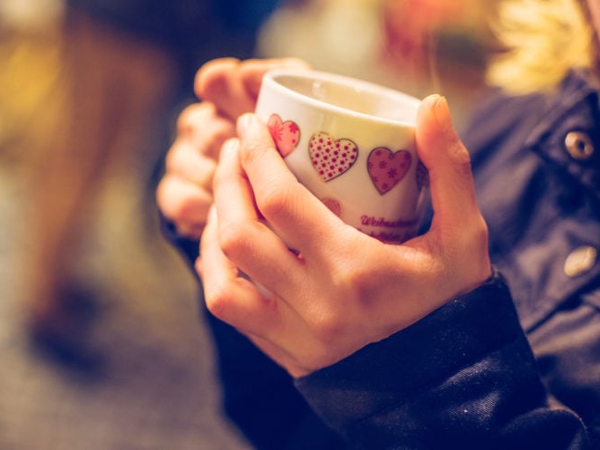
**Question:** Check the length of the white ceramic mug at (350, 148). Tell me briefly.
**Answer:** Somewhere around 97mm.

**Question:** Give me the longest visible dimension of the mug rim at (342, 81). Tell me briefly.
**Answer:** It's about 83mm long.

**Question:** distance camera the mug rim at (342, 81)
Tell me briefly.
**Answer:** Somewhere near 480mm.

